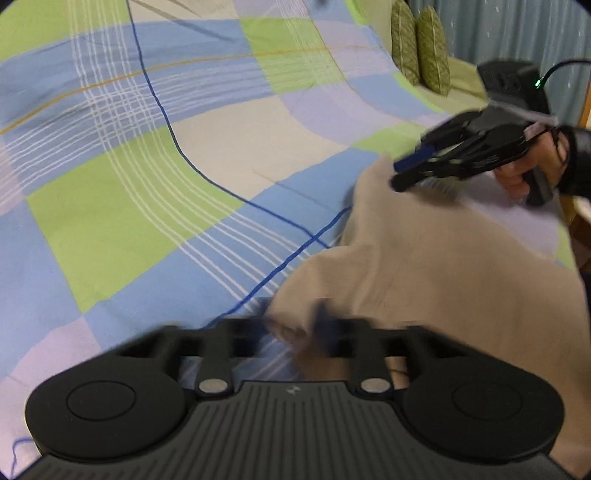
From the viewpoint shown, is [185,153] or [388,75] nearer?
[185,153]

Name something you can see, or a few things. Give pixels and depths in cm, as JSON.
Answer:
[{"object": "checked bedsheet", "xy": [148, 185], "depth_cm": 23.0}, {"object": "beige garment", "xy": [443, 266], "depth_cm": 18.3}]

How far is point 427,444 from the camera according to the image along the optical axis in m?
0.039

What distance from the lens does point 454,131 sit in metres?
0.249

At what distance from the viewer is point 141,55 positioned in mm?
218

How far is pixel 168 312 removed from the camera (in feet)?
0.506

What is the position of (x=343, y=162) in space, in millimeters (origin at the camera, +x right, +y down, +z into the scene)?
(55, -82, 291)

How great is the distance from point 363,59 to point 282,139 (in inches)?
13.37

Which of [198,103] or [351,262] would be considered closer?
[351,262]

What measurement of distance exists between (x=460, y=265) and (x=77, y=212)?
1.067 feet

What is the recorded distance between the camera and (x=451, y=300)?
15.8cm

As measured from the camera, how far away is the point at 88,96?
0.605ft

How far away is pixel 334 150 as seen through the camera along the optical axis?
314 millimetres

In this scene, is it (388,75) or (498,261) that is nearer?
(498,261)

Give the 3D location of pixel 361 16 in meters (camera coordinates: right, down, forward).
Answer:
(0.166, -0.535, 0.492)

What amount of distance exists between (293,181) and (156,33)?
24.6 centimetres

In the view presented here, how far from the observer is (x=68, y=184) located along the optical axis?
183 mm

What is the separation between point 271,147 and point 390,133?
0.603 feet
